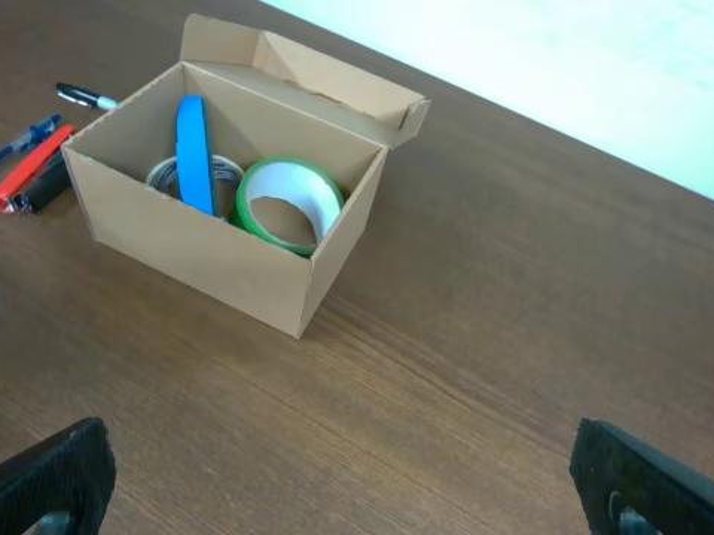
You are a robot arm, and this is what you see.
Compute the lateral displacement of the box at (296,104) from the center of the fingertips.
left: 1.8 inches
Guess how far the green tape roll at (286,179) is from the lens.
16.2 inches
what's the forward distance to the box at (296,104) from the fingertips along the approach axis
14.0 inches
In this wrist-cam shot, should you move up or down to point straight at the box at (296,104)?
up
Need the left-right offset of the green tape roll at (286,179) wrt the fingertips.
left: 2.1 inches
